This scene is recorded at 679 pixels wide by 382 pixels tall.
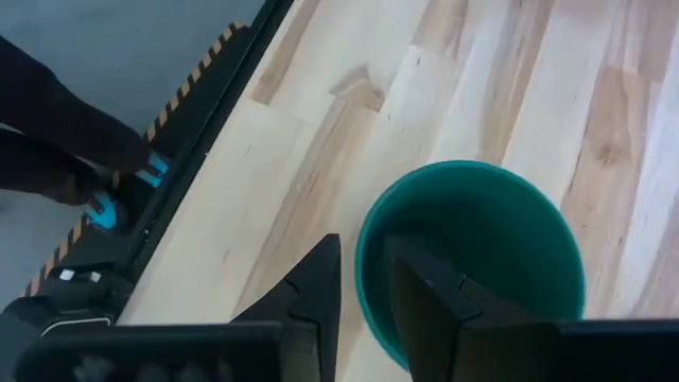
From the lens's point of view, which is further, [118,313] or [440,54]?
[440,54]

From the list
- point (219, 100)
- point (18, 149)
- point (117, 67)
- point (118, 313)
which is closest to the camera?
point (118, 313)

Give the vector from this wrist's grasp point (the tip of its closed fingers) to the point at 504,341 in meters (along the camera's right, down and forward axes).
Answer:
(0.012, 0.002, -0.063)

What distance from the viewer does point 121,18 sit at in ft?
4.029

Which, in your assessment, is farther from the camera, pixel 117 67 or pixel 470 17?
pixel 117 67

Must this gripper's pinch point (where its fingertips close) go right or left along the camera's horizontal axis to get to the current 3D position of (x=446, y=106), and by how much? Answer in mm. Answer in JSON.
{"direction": "right", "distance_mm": 65}

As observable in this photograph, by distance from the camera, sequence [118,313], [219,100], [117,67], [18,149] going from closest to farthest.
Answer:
[118,313] < [219,100] < [18,149] < [117,67]

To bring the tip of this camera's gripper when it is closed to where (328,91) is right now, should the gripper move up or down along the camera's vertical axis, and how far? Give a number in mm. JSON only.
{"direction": "up", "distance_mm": 89}

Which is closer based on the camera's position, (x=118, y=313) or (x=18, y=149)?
(x=118, y=313)

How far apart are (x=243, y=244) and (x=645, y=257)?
0.248m

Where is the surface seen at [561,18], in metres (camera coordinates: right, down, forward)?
(0.168, -0.130, 0.255)

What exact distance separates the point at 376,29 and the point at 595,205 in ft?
0.631

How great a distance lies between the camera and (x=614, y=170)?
223mm

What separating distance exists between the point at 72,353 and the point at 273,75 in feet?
0.786

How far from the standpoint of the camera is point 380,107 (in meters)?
0.238

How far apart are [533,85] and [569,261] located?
0.171 metres

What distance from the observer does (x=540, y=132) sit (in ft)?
0.762

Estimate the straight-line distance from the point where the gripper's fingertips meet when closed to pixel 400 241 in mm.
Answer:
14

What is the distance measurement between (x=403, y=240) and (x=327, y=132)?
5.87 inches

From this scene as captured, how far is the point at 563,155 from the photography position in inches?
8.96

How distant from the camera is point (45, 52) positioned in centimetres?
115.4

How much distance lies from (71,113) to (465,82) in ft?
2.602

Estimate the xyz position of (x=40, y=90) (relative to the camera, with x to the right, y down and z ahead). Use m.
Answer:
(-0.555, -0.189, 0.637)

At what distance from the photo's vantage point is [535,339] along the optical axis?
0.040 metres

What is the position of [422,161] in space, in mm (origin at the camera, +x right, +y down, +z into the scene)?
(56, -20, 227)

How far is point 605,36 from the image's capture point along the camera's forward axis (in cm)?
25.0

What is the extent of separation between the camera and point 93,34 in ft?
3.944
